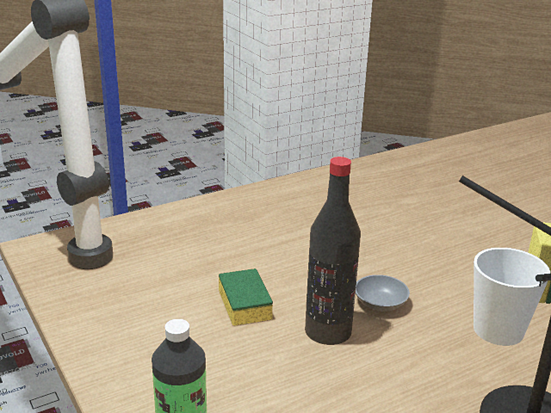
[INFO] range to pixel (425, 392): 106.2 centimetres
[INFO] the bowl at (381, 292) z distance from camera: 127.4 centimetres
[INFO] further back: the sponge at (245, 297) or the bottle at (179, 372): the sponge
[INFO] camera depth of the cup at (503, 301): 84.2 centimetres
